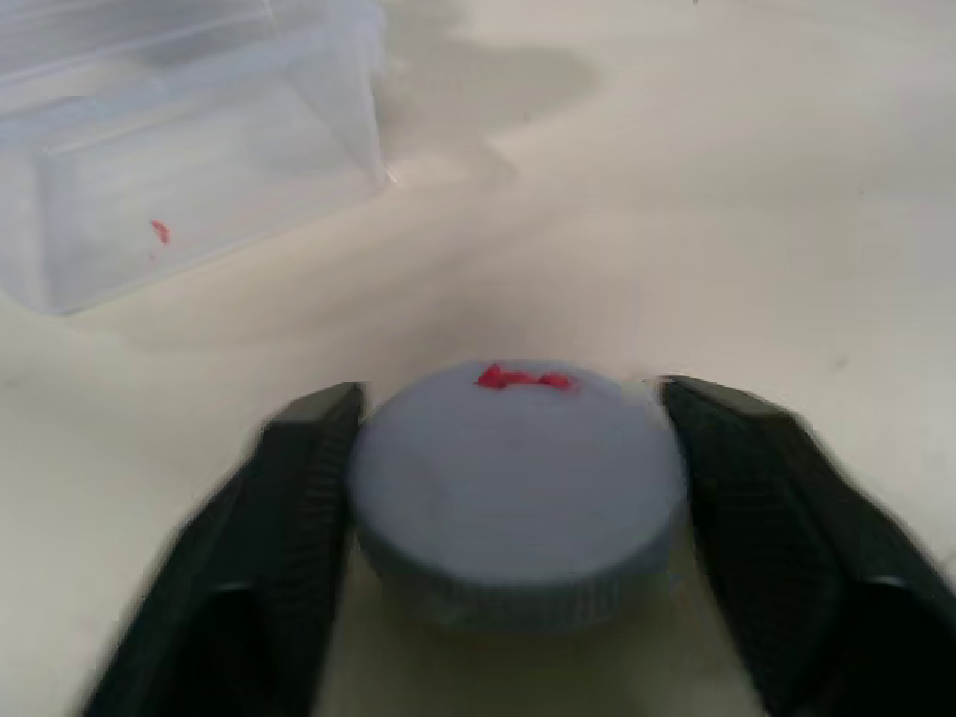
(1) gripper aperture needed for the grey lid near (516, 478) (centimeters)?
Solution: 4 cm
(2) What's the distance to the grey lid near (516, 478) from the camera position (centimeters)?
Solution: 8 cm
